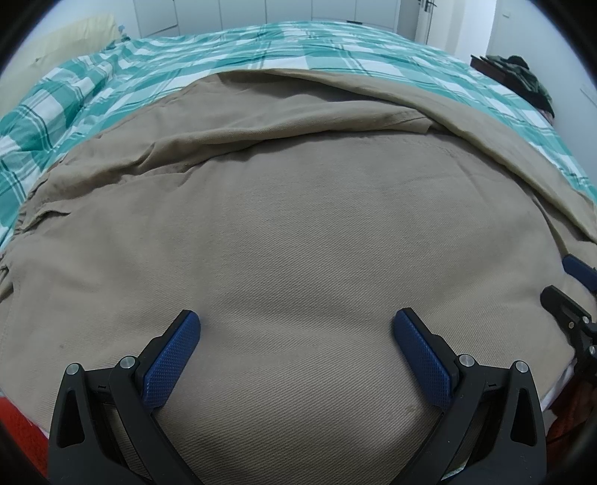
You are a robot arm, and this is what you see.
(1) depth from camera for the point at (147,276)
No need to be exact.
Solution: ~0.11 m
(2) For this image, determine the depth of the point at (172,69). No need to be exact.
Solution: ~0.35 m
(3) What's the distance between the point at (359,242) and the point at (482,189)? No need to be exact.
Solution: ~0.12 m
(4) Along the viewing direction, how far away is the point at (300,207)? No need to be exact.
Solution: ~0.12 m
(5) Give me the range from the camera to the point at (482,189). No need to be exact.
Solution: ~0.13 m
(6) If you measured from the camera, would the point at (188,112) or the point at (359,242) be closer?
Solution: The point at (359,242)
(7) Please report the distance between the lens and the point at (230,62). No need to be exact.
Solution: ~0.32 m
